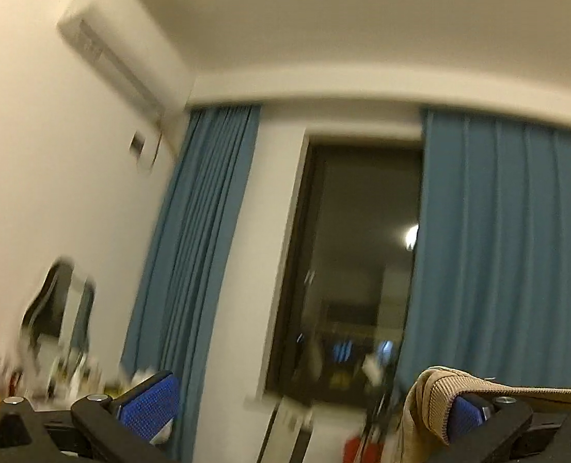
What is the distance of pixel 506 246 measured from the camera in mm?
1578

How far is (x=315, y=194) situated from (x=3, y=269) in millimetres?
1665

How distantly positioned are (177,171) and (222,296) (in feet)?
2.737

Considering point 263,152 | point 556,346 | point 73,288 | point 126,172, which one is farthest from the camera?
point 263,152

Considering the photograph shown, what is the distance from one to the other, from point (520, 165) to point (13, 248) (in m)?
2.349

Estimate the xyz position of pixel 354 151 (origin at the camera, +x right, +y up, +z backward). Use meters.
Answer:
(0.408, 0.489, -2.271)

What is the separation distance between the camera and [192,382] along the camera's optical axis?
1814mm

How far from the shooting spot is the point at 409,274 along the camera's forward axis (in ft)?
6.259

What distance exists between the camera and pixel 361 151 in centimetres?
225.5

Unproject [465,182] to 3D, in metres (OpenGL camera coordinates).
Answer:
(0.871, 0.260, -1.737)

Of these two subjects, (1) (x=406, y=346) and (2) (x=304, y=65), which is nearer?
(1) (x=406, y=346)

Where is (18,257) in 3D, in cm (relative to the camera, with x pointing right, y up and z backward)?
(-108.6, -6.5, -129.3)

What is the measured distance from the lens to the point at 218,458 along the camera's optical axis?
174.3 centimetres

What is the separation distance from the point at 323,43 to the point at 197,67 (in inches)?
33.20

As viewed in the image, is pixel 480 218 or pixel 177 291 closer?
pixel 480 218

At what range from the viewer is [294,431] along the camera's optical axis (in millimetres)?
1225

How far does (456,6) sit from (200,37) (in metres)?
1.416

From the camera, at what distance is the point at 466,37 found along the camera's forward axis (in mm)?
1654

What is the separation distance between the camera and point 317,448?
5.308 feet

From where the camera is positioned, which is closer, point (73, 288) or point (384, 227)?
point (73, 288)

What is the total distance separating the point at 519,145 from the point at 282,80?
1.363 meters

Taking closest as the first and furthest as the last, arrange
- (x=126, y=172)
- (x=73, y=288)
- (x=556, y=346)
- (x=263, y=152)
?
(x=556, y=346)
(x=73, y=288)
(x=126, y=172)
(x=263, y=152)

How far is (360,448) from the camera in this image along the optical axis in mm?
1140
